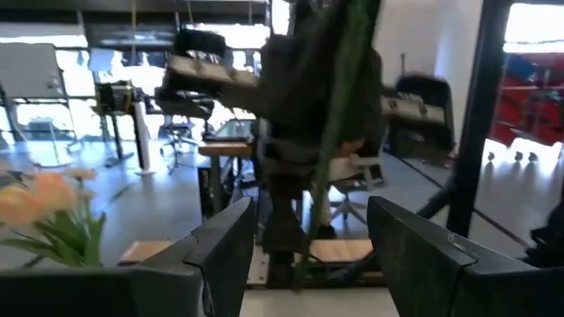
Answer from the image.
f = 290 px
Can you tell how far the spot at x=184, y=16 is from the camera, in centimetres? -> Approximately 428.4 centimetres.
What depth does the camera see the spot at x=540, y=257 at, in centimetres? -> It's 64.4 centimetres away.
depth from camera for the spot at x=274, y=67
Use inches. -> Roughly 6.5 inches from the viewpoint.
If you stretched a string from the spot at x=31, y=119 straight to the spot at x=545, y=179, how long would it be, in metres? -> ~7.122 metres
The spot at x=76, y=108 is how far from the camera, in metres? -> Looks like 4.062 metres.
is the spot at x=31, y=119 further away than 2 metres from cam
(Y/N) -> Y.
